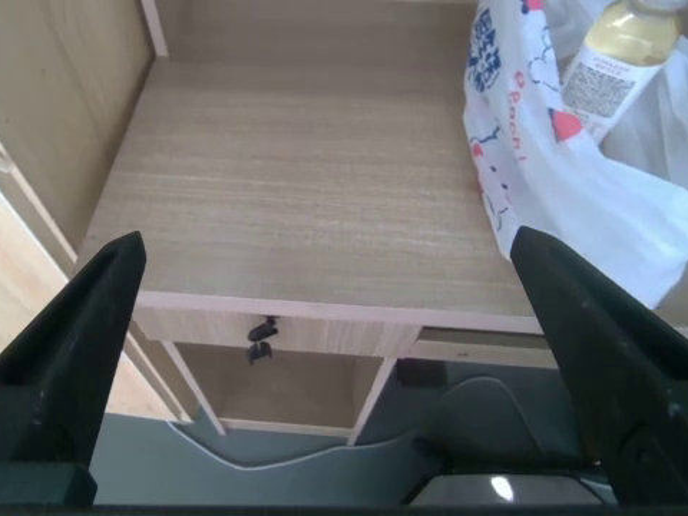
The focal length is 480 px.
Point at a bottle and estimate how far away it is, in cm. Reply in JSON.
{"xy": [631, 40], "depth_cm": 34.8}
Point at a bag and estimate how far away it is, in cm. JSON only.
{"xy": [641, 205], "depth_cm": 29.3}
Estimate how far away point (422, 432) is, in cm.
97.8
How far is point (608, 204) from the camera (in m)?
0.307
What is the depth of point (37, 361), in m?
0.088
